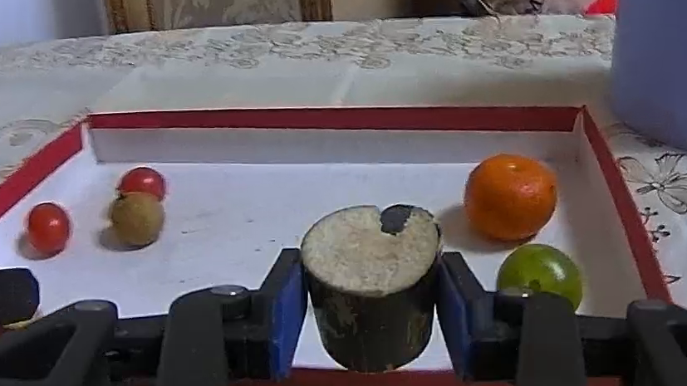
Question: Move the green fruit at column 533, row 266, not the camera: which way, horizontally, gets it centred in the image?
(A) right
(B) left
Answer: B

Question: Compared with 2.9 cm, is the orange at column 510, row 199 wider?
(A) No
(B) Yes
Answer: B

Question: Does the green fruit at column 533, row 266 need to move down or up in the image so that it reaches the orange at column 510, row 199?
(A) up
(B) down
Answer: A

